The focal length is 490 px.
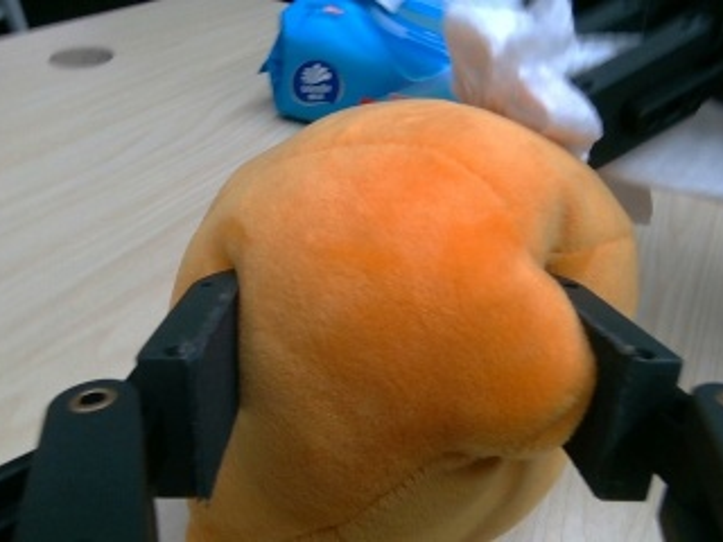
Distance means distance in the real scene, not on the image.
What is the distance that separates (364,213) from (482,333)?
26 millimetres

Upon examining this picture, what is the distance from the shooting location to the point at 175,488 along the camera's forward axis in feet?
0.221

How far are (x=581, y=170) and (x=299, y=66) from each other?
247 mm

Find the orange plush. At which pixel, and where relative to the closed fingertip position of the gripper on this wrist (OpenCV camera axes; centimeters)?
(403, 294), offset (0.2, -0.4, -4.0)

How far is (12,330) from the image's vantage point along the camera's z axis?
18.9 cm

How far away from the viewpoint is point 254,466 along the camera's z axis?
0.085 m

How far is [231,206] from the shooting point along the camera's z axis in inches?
3.62

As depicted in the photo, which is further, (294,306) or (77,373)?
(77,373)

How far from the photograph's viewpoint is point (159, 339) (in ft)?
0.221

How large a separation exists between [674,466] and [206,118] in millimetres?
330

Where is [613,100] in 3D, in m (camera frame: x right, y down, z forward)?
(0.056, -0.038, 0.112)

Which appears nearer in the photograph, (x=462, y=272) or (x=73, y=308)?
(x=462, y=272)

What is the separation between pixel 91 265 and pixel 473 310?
8.02 inches

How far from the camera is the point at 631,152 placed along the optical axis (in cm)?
12.4

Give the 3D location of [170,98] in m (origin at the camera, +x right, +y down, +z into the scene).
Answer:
(-0.140, -0.126, 0.351)

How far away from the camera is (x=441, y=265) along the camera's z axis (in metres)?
0.074

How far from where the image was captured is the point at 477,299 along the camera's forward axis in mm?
73
